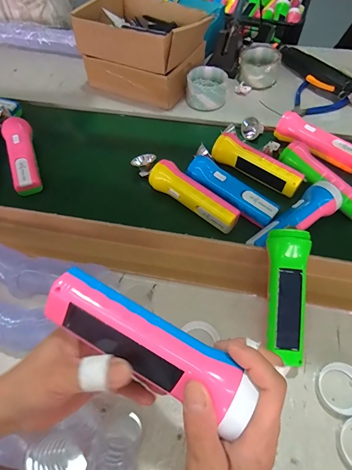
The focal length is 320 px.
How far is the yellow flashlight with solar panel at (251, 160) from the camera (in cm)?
54.0
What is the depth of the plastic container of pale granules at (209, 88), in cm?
66.4
